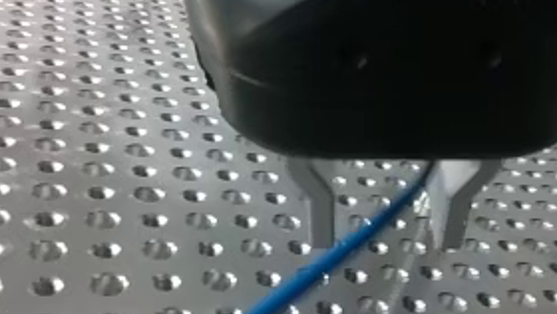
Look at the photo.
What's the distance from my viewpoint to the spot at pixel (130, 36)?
Roughly 32.0 cm.
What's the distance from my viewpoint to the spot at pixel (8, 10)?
Roughly 31.2 cm.
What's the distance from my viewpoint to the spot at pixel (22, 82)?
Roughly 24.8 cm.
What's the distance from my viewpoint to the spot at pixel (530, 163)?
Roughly 29.4 cm.
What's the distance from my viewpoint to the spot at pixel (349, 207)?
Roughly 21.8 cm.
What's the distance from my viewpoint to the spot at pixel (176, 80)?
Roughly 28.4 cm.
